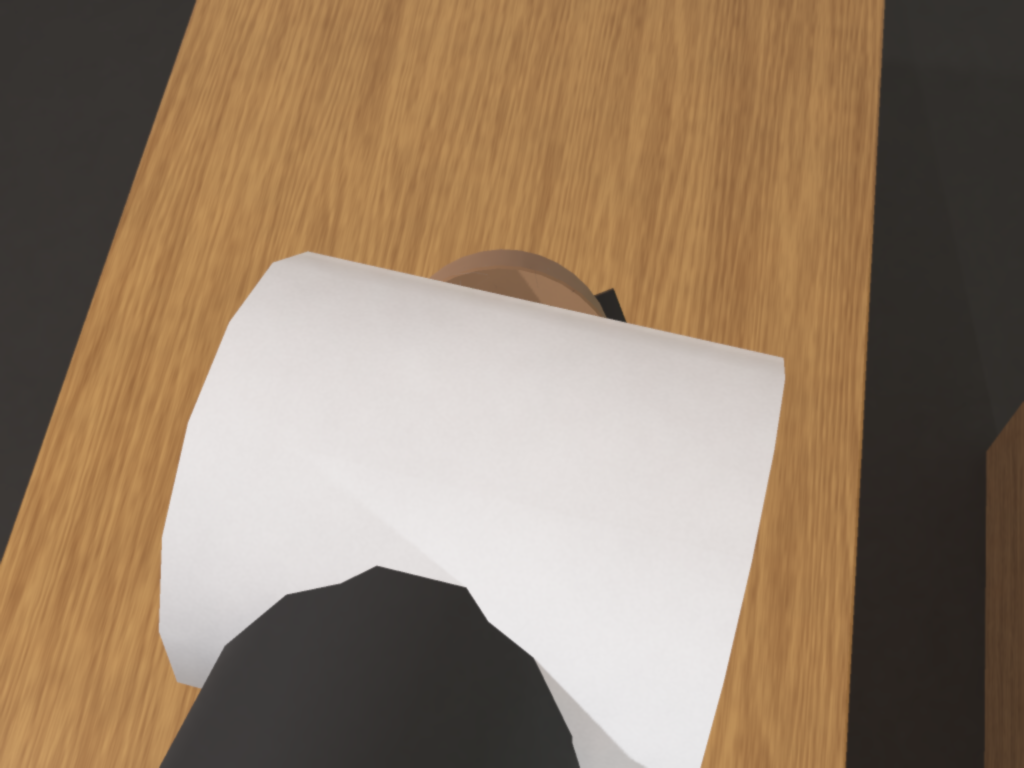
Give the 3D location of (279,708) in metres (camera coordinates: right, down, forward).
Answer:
(-0.039, 0.055, 0.226)

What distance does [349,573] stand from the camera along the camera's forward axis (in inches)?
9.39

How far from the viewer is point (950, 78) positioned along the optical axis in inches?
82.23

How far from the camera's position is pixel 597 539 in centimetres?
23.3

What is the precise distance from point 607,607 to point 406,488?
0.04m

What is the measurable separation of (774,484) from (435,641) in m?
0.68

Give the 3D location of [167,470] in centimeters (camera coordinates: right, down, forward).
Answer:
(-23.1, 5.8, 89.9)

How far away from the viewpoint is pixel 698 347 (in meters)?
0.27

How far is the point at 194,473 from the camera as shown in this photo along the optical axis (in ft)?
0.80

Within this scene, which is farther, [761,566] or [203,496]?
[761,566]

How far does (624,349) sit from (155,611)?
666 millimetres

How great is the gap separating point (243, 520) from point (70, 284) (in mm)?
1822

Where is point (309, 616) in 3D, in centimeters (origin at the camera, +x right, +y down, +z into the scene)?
(-3.6, 4.1, 23.7)

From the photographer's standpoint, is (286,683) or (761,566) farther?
(761,566)

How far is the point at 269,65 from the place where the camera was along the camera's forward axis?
105.2cm

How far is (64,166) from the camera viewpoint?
2.05 meters

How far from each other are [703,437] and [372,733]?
0.08m

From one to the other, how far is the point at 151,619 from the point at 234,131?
1.259 feet

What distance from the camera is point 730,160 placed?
3.287 ft

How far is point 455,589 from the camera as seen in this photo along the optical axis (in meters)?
0.23

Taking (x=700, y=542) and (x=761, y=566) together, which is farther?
(x=761, y=566)
